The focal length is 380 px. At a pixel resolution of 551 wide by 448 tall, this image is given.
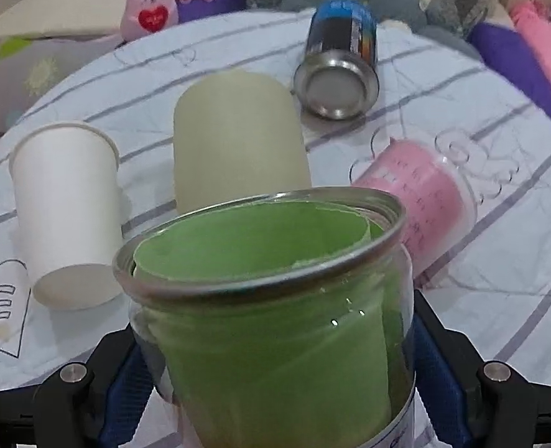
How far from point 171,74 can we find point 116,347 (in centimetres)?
30.9

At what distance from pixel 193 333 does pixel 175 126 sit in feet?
0.545

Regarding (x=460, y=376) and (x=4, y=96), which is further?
(x=4, y=96)

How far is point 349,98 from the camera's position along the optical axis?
0.278m

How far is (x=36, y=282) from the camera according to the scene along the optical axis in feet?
0.527

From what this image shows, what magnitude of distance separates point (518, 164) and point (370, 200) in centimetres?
25.0

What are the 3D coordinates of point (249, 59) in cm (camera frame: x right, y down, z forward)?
(-2.6, -16.2, 35.4)

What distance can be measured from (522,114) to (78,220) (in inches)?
15.25

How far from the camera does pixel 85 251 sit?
0.169 m

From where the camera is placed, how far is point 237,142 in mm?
191

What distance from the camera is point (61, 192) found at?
0.178 meters

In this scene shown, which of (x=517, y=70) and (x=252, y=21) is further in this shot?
(x=517, y=70)

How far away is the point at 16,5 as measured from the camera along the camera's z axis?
1.206 meters

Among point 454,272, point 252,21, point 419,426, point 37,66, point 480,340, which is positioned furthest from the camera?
point 37,66

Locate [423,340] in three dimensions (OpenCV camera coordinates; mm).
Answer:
(38, 31, 91)

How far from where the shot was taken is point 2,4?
1327mm

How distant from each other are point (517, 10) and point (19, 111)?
151.9cm

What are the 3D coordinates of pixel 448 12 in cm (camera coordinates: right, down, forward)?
(44.7, -53.8, 80.6)

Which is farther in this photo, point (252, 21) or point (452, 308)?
point (252, 21)

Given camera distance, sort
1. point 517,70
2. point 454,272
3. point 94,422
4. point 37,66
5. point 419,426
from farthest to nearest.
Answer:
point 37,66
point 517,70
point 454,272
point 419,426
point 94,422

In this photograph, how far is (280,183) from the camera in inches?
7.32

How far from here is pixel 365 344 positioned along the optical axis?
72 mm

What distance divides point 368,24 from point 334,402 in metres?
0.319
